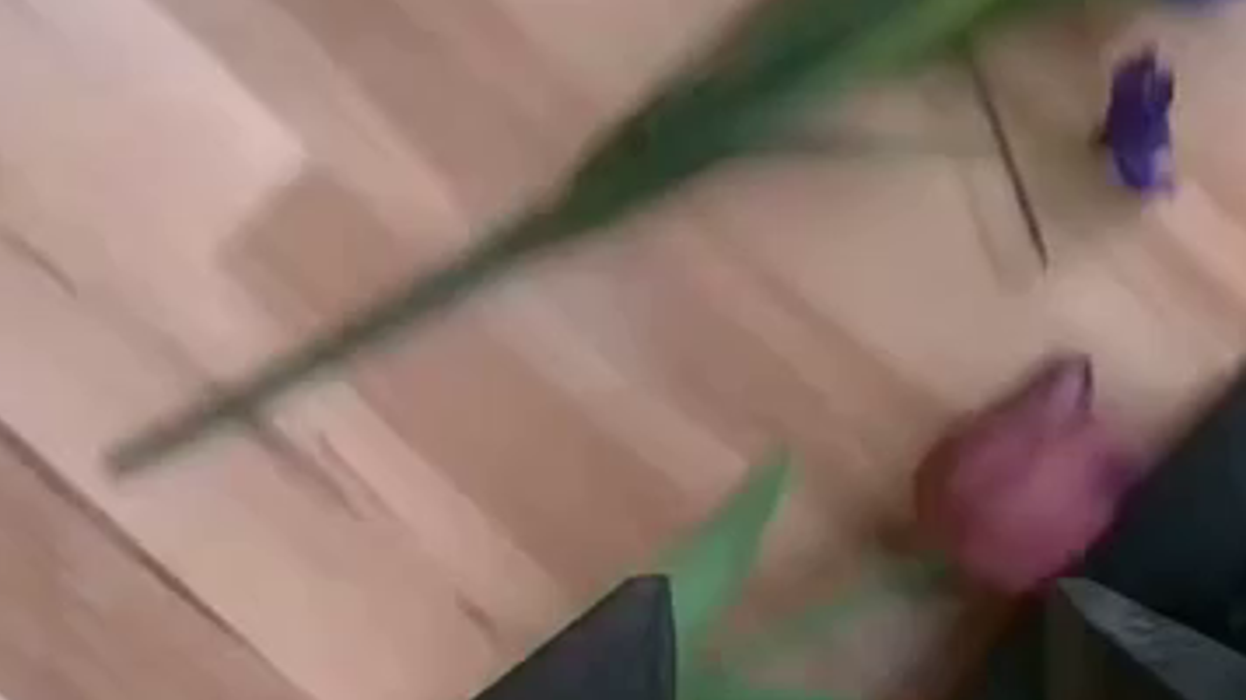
- Which way, left or right in the camera view, would the pink bud at (1023, 477) need to slide to close the horizontal gap with the green leaf at (715, 561)?
- Left.
- Would choosing the green leaf at (715, 561) be an error if the request was for whichever of the green leaf at (715, 561) and the pink bud at (1023, 477) is further left in the image?
- No.
